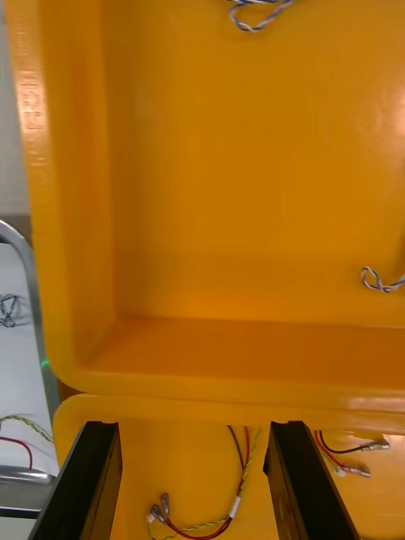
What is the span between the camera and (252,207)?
217 millimetres

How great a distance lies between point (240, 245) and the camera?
0.741ft

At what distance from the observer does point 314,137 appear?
20.1cm

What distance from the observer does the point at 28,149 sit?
15.6 cm

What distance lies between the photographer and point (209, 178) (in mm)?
215

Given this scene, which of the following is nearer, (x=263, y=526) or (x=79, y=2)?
(x=79, y=2)

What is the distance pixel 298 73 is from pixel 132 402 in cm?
21.5

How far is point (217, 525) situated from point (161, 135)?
33.5cm

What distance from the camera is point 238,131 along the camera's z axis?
0.205 m

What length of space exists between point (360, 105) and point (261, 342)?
15.7 centimetres

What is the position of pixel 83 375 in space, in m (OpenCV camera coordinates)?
(-0.064, 0.061, 0.190)

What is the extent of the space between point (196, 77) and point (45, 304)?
158 mm

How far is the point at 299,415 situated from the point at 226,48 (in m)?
0.215

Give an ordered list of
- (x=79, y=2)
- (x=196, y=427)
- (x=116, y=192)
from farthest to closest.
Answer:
(x=196, y=427), (x=116, y=192), (x=79, y=2)

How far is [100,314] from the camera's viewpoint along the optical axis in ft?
0.723

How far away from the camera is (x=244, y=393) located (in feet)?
0.609

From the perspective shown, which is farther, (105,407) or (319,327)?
(319,327)

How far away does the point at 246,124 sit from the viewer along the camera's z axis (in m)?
0.203

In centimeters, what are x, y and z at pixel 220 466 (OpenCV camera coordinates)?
(2.2, 16.8, 28.2)

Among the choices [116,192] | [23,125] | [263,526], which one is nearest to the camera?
[23,125]

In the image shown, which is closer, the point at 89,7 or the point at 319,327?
the point at 89,7

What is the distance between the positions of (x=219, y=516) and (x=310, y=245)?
260 mm

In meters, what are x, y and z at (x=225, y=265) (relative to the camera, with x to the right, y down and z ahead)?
(0.021, -0.003, 0.231)
